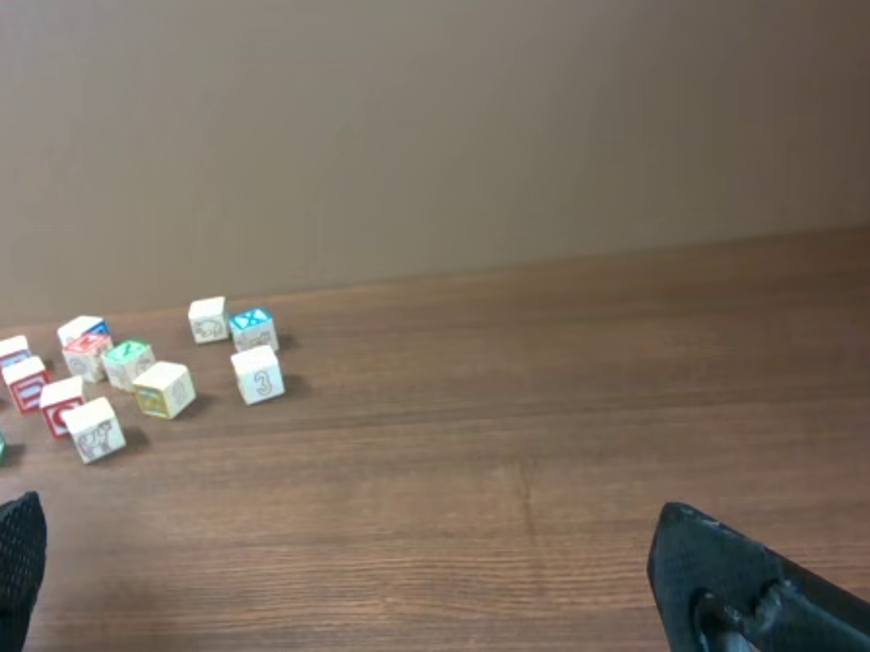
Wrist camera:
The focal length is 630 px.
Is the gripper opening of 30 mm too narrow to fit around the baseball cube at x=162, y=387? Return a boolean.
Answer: True
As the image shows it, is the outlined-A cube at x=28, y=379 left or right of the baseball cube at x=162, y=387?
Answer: Left.
